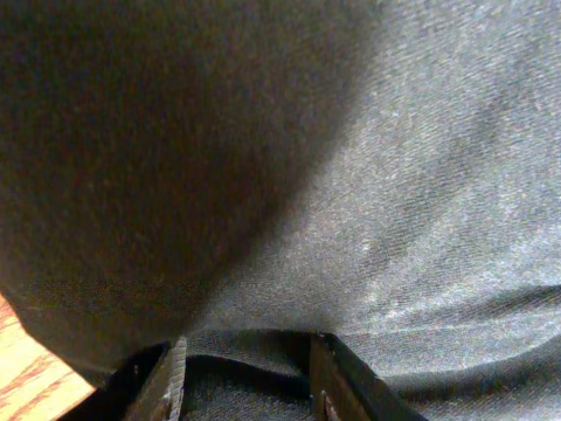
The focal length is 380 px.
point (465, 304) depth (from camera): 0.108 metres
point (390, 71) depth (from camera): 0.081 metres
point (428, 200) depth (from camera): 0.092 metres
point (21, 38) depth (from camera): 0.070 metres
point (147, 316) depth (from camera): 0.095 metres
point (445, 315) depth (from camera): 0.109 metres
